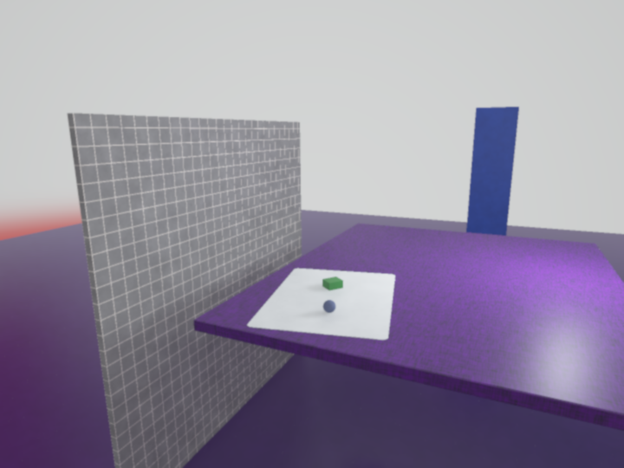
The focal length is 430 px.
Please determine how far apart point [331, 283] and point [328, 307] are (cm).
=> 15.7 cm
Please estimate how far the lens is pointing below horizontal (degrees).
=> 13°
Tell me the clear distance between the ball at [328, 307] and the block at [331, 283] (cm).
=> 12.4 cm
